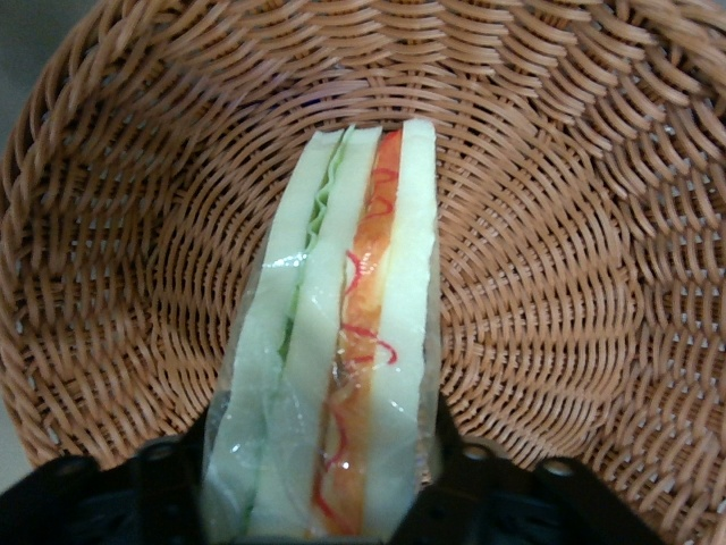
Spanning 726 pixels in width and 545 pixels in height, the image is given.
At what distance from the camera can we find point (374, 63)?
0.163 m

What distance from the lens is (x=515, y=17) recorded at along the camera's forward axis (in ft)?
0.452

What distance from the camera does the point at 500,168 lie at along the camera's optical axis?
172 millimetres

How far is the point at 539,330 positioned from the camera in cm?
18.7

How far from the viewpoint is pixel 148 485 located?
92 mm

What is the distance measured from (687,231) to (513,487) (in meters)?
0.117

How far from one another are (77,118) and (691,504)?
25.6 centimetres

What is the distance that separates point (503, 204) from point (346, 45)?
0.084 meters

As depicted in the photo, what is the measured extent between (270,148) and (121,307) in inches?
3.84

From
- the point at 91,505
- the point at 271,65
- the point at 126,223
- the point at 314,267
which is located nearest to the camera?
the point at 91,505

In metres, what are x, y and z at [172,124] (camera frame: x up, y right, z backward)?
(0.058, -0.072, -0.164)

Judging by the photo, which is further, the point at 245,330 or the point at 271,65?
the point at 271,65

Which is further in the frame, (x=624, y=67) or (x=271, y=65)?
(x=271, y=65)

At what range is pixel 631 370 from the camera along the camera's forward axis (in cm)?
18.5

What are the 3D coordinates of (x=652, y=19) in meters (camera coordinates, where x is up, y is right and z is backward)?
(0.071, 0.079, -0.121)

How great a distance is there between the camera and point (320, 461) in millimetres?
102

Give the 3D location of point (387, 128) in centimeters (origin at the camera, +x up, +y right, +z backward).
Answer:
(5.8, 0.8, -17.1)

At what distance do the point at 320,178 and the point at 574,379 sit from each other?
13.8 cm

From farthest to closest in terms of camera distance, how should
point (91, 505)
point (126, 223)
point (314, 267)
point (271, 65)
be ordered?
point (126, 223) > point (271, 65) > point (314, 267) > point (91, 505)

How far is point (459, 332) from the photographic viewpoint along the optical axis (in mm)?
189

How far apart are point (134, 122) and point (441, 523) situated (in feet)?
0.519

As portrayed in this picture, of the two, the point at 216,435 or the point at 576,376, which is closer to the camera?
the point at 216,435

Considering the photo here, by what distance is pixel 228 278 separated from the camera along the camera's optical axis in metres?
0.199
